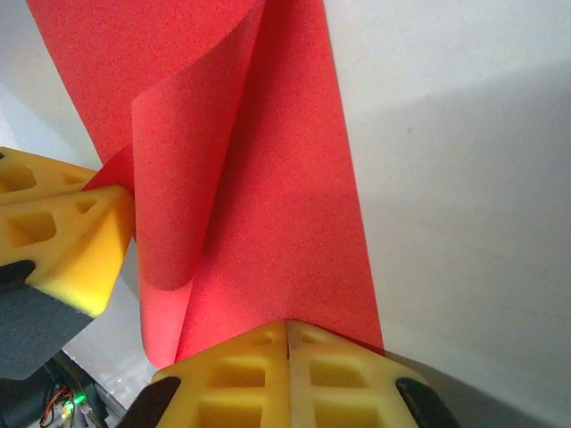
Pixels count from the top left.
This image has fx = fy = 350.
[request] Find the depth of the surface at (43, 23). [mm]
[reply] Approx. 114mm
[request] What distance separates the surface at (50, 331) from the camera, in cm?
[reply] Approx. 10.1cm
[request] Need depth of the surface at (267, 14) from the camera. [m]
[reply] Approx. 0.059m
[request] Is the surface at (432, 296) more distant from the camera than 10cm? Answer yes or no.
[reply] No
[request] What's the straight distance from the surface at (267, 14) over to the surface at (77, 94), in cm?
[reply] Approx. 9.0cm
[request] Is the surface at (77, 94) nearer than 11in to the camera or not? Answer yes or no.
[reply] Yes
